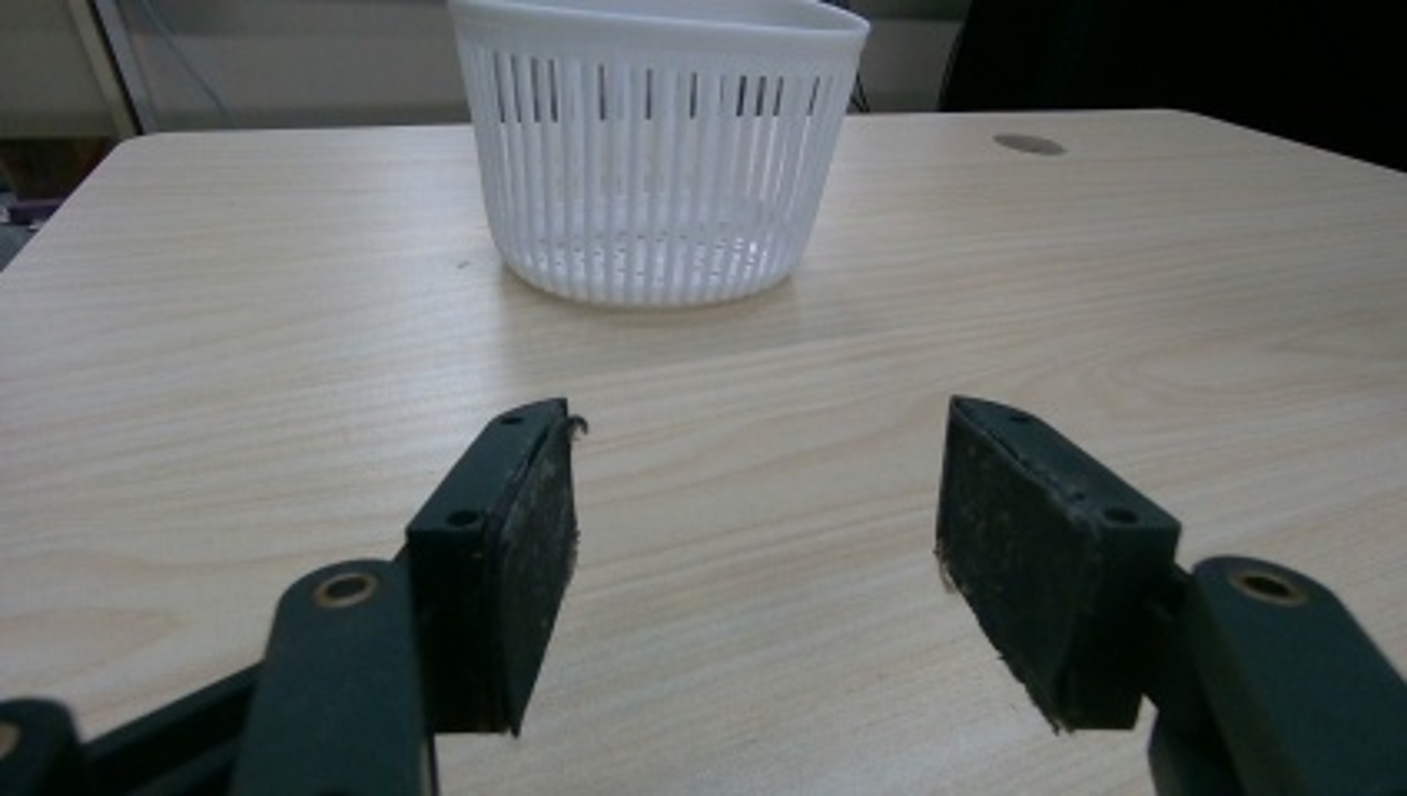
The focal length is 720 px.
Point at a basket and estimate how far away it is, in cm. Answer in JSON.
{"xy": [658, 107], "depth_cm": 22.0}
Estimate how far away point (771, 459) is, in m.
0.20
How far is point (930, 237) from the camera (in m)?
0.37
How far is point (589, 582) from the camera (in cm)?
16.1
